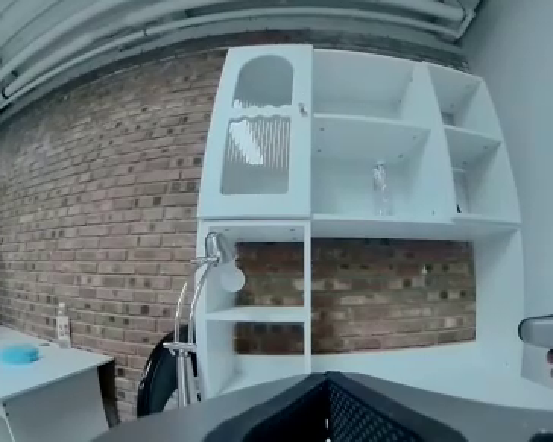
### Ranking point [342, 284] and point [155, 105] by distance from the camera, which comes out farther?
Point [155, 105].

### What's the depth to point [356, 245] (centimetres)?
83.9 cm.

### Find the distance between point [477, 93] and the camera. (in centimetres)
65.4 cm.

